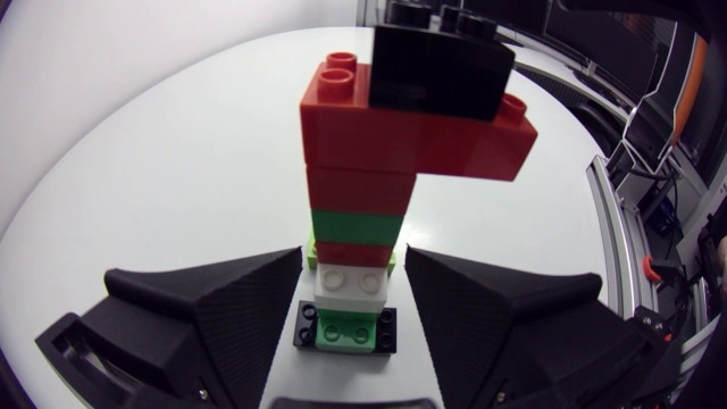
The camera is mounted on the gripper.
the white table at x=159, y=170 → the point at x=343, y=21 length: 111 cm
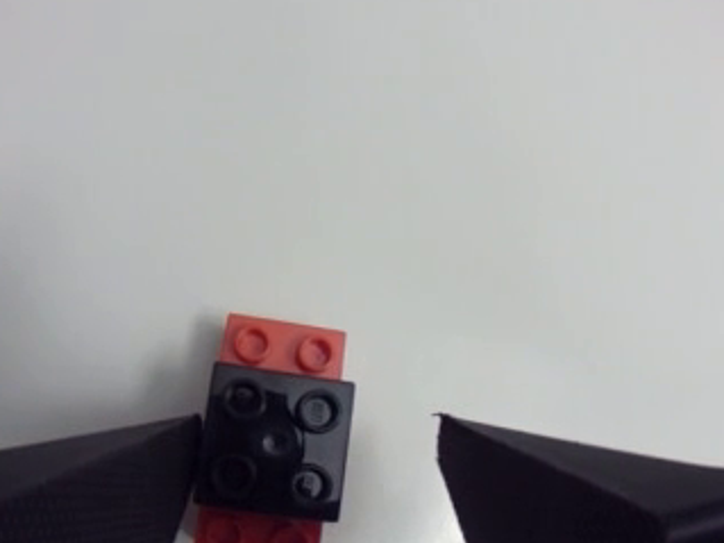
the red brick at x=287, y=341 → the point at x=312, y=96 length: 9 cm
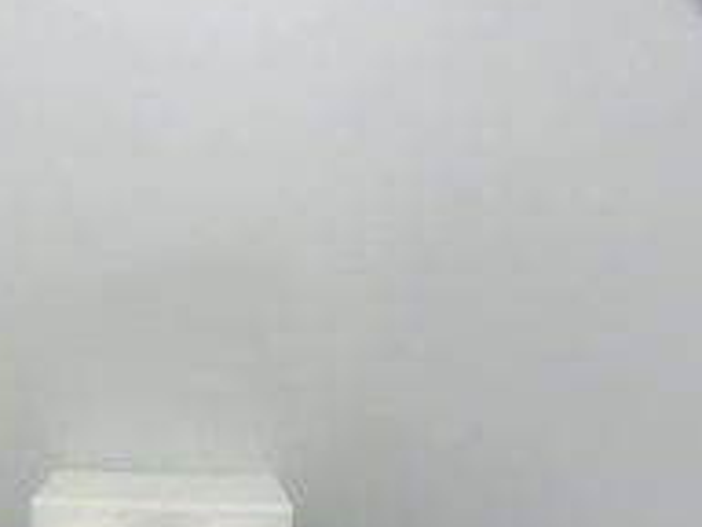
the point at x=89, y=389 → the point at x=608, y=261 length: 8 cm
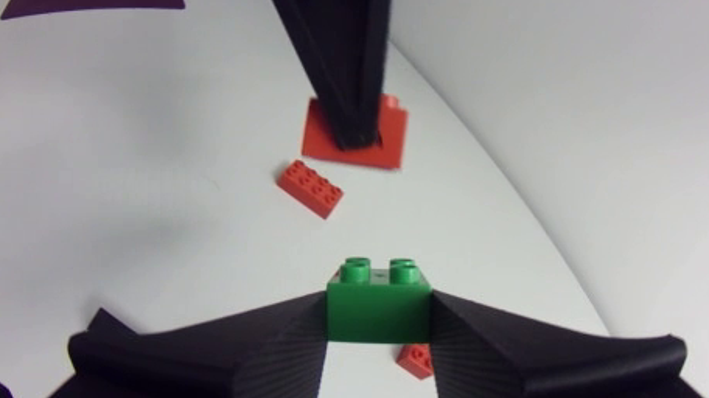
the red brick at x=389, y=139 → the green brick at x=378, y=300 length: 5 cm
